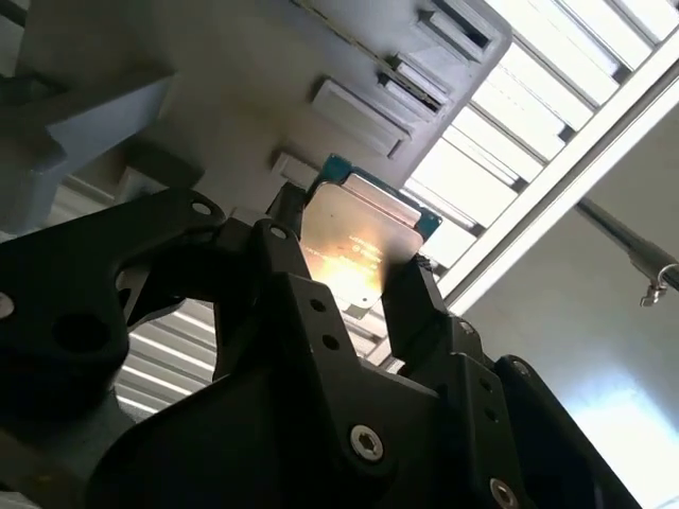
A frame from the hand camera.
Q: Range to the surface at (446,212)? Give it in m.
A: 0.283 meters
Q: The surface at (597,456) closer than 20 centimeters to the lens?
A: Yes
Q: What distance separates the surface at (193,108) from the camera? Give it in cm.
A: 23.7 centimeters
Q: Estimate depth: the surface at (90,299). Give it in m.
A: 0.067 meters
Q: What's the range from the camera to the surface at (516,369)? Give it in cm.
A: 11.0 centimeters
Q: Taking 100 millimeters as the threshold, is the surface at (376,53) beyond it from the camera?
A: Yes
